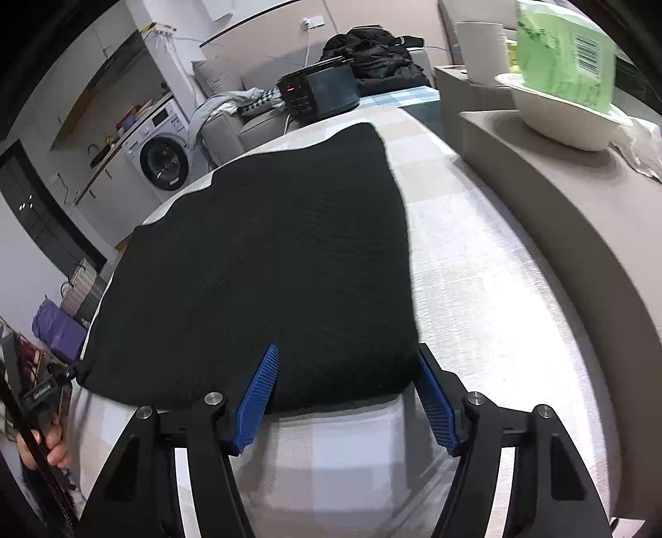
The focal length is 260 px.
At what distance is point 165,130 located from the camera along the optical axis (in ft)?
4.636

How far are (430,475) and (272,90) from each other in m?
1.973

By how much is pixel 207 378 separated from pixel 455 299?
165 millimetres

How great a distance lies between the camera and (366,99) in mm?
872

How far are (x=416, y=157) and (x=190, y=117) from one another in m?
2.079

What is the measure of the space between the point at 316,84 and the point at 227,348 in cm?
91.5

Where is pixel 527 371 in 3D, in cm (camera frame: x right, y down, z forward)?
(10.3, 4.8, 10.6)

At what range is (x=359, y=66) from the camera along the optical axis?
34.29 inches

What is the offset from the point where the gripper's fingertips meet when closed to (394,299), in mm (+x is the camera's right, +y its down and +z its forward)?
(29, -27, 11)

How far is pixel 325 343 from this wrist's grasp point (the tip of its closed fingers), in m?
0.010

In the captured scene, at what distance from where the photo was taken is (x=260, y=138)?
4.727ft

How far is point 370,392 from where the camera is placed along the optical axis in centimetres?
12.1

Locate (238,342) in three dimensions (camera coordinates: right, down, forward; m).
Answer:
(-0.063, 0.037, 0.147)

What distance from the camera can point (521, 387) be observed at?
0.102 metres

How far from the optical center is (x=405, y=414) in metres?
0.114

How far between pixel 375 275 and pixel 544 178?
0.134 meters

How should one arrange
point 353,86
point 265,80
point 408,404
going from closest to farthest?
point 408,404, point 353,86, point 265,80

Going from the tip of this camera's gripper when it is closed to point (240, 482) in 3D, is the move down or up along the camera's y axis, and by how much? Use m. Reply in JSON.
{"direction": "down", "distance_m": 0.082}

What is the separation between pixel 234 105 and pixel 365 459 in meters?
1.935

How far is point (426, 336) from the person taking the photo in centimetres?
13.8

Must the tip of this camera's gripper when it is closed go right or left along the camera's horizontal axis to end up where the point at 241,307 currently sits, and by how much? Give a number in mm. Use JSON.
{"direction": "left", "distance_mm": 68}

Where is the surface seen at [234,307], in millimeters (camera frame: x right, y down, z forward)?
(-73, 16, 165)

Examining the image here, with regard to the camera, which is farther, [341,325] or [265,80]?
[265,80]

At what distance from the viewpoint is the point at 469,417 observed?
0.065 metres

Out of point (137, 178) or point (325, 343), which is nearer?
point (325, 343)

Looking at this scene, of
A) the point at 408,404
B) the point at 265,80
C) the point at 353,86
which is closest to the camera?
the point at 408,404

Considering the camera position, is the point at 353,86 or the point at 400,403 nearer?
the point at 400,403
